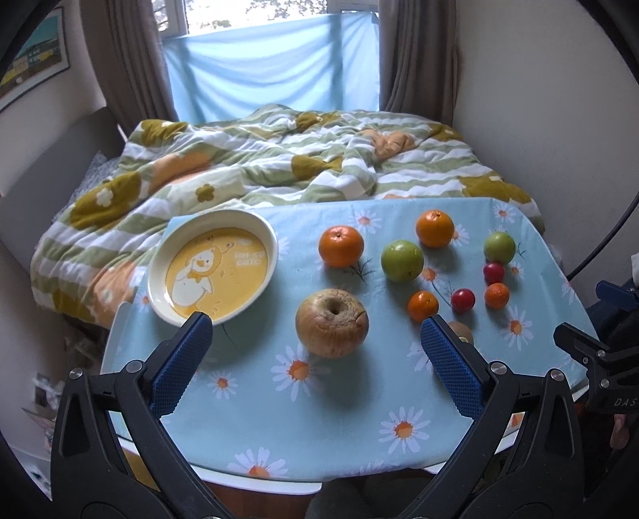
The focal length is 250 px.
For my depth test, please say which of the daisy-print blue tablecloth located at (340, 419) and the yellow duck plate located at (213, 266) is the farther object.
The yellow duck plate

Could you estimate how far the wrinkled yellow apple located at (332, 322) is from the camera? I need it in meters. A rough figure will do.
0.21 m

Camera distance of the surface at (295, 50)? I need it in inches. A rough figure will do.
44 in

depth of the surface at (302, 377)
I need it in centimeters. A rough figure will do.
23 cm

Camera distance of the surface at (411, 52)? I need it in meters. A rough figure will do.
0.97 m

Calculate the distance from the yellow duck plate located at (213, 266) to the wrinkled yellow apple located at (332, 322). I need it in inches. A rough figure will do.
8 in

